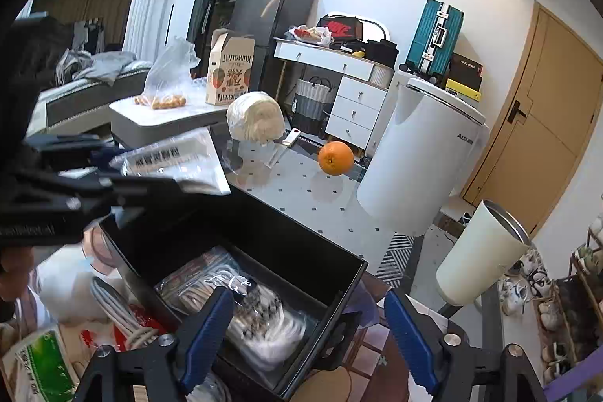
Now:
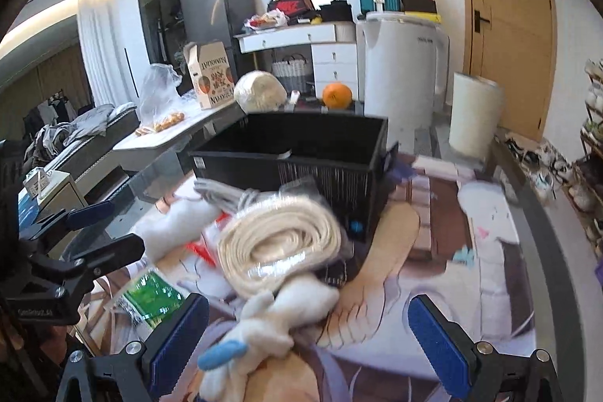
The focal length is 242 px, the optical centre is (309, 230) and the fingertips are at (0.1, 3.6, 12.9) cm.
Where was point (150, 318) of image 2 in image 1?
[45, 393]
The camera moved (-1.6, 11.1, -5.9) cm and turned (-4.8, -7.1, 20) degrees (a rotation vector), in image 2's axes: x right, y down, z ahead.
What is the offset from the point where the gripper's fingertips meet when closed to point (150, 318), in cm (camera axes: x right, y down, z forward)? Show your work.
In image 1: (45, 393)
Lens distortion: too large to triangulate
Estimated depth ≈ 15.2 cm
Right of the camera ≈ -12.7 cm
Down from the camera ≈ 7.0 cm
Offset = (right, down, depth) - fingertips = (-12.7, 7.0, 15.2) - (0.1, 3.6, 12.9) = (-12.8, 3.4, 2.3) cm
Would closing now pinch that exact spot? no
